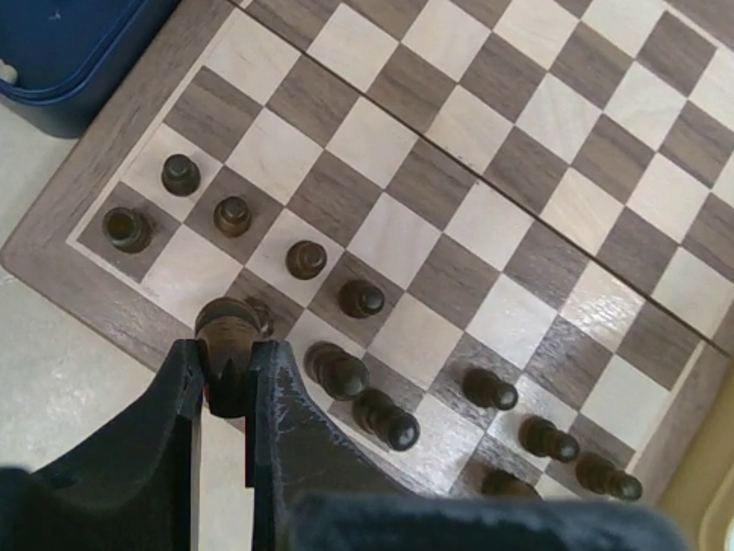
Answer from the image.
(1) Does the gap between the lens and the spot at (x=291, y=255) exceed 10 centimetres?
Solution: yes
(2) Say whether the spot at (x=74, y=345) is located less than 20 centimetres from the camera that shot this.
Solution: no
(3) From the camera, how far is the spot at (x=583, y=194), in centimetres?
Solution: I'd say 29.7 centimetres.
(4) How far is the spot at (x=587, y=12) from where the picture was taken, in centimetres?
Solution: The depth is 30.2 centimetres.
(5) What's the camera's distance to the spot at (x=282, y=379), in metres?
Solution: It's roughly 0.115 metres from the lens.
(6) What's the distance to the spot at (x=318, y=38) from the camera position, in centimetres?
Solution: About 27.2 centimetres.
